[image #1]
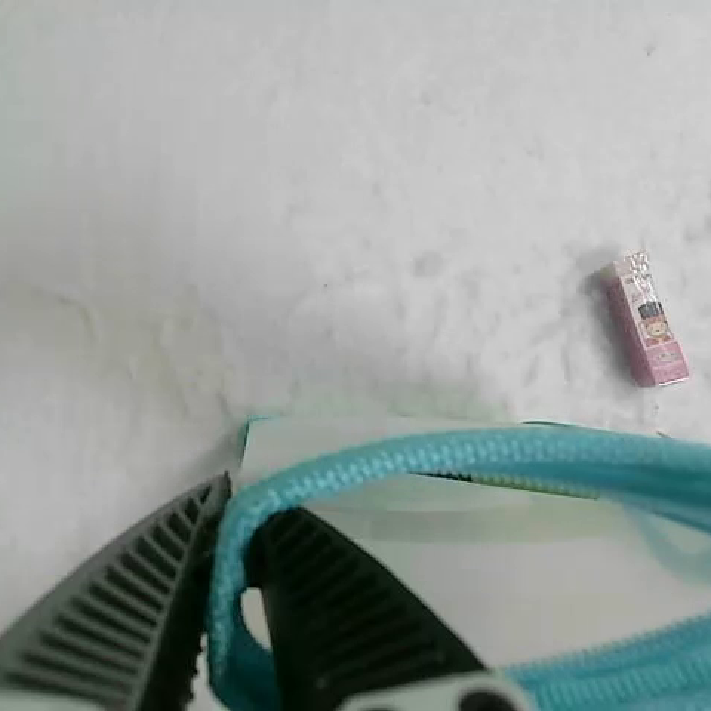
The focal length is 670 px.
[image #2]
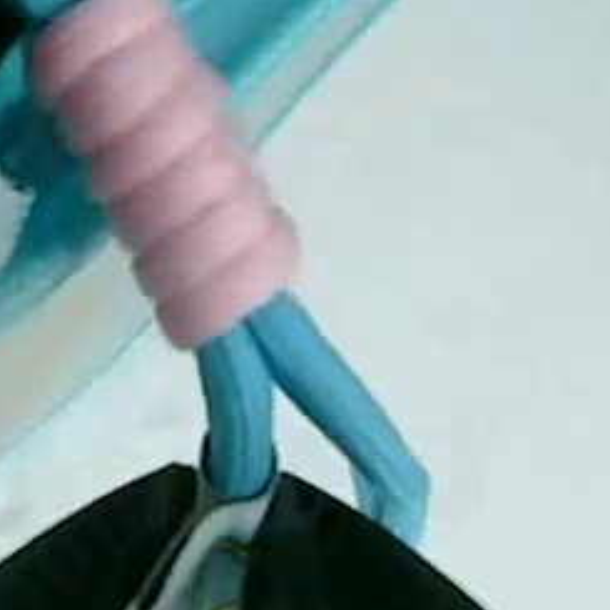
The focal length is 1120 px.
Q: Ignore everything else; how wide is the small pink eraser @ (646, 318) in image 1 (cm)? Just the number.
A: 2.1
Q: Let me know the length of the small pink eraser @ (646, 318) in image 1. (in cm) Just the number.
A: 5.8
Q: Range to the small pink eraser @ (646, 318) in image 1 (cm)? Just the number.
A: 30.0
